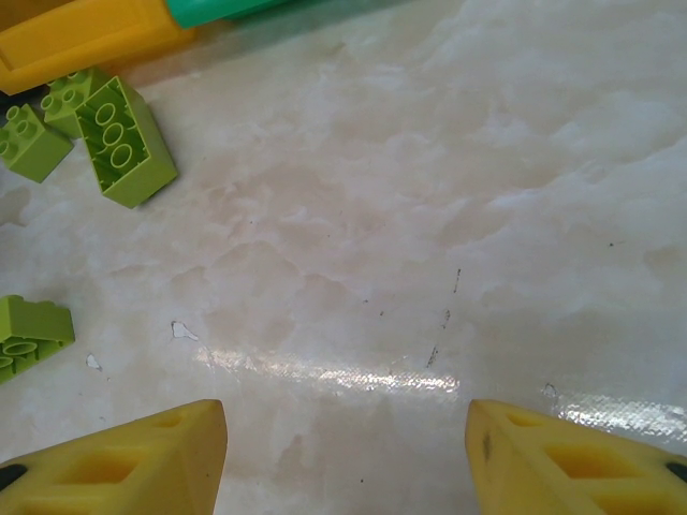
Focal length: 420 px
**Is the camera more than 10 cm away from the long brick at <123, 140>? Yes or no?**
yes

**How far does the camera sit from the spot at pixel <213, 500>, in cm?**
That's 8.6 cm.

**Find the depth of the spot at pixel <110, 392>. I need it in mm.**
Around 197 mm.

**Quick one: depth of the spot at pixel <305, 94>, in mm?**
Looks like 207 mm.

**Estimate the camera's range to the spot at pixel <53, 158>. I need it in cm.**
I'd say 24.9 cm.

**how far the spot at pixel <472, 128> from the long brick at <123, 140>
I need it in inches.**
My estimate is 6.6 in.

